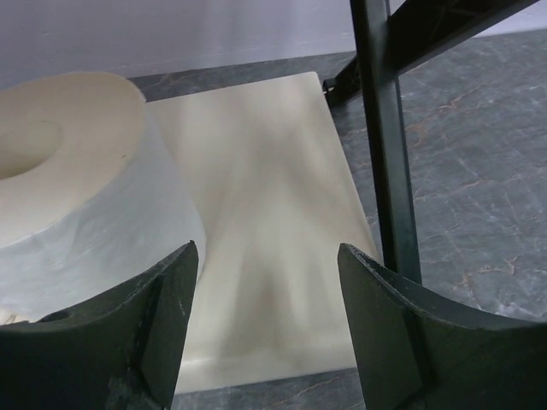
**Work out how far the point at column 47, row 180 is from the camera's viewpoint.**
Approx. 0.124m

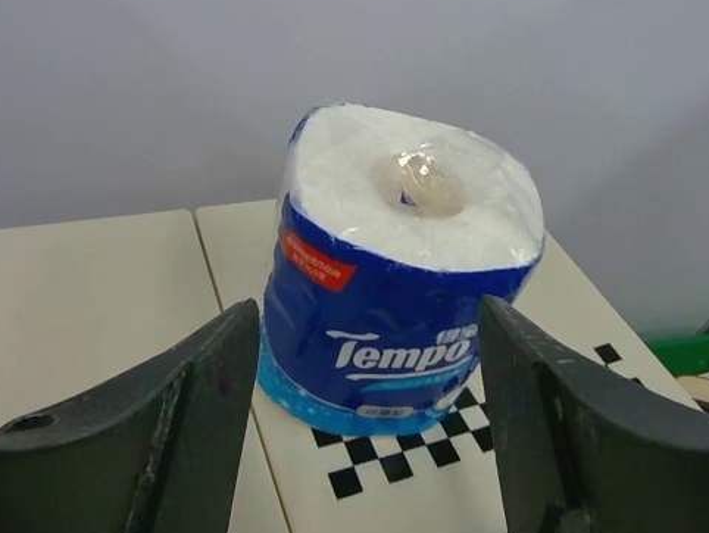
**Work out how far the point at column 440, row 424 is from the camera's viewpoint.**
Approx. 0.279m

